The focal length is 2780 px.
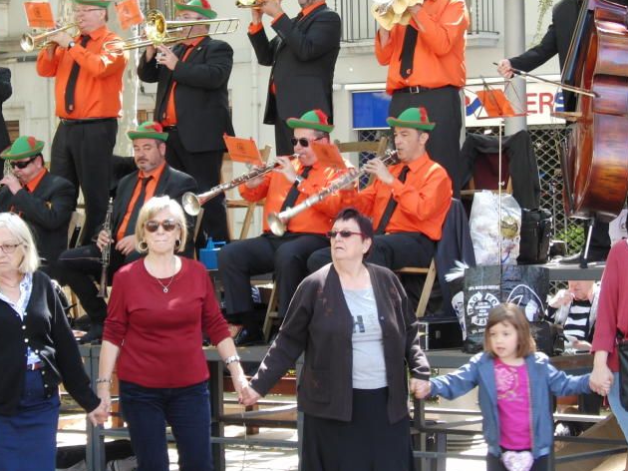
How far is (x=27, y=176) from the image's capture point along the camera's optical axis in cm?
1961

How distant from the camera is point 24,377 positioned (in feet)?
42.2

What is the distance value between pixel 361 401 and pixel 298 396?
45 centimetres

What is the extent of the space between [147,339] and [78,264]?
14.9 ft

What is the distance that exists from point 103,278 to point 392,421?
5.87 m

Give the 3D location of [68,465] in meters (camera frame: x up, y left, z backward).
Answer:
(-1.57, 1.68, -19.07)

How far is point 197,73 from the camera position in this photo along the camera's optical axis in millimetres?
19701

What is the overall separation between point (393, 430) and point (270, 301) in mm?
4498

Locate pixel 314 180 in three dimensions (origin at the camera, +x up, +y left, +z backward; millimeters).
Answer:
(351, -3, -17663)

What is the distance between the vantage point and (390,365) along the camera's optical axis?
43.3ft

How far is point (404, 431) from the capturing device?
43.7 feet

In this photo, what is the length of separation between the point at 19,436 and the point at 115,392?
771 cm

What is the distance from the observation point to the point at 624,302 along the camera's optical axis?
43.7 feet

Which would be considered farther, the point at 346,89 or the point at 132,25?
the point at 346,89

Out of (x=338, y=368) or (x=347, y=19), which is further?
(x=347, y=19)

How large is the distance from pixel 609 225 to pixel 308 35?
253cm

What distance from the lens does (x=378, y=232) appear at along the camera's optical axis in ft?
55.7

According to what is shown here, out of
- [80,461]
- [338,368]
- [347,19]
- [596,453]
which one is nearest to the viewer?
[338,368]

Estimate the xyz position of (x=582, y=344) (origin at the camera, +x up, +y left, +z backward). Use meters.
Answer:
(-0.66, -1.63, -16.90)

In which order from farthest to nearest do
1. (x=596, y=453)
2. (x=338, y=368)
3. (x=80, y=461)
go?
(x=80, y=461), (x=596, y=453), (x=338, y=368)

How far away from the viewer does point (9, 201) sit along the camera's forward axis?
1983 cm

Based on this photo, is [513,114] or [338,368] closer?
[338,368]

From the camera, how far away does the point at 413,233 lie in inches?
656
